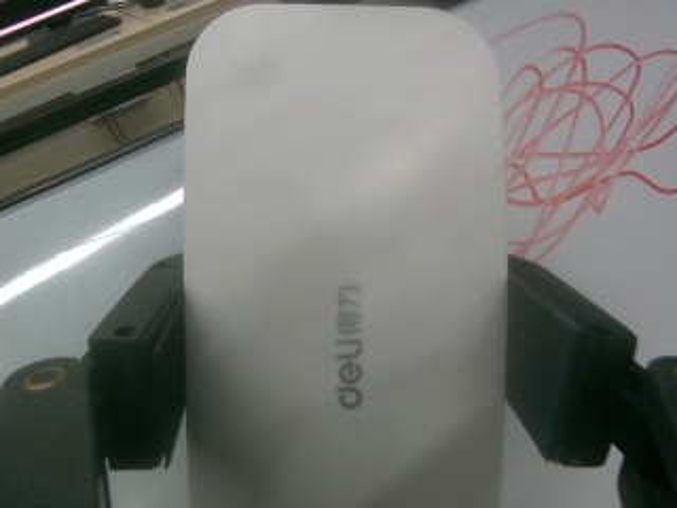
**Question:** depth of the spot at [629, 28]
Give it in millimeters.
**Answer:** I'd say 187 millimeters.

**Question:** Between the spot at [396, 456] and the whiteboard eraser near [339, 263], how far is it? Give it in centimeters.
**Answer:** They're about 3.8 centimeters apart.

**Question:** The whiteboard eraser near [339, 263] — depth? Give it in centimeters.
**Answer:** Its depth is about 8.7 centimeters.

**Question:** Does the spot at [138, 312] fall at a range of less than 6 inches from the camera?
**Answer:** yes

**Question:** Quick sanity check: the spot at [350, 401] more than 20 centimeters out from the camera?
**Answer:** no

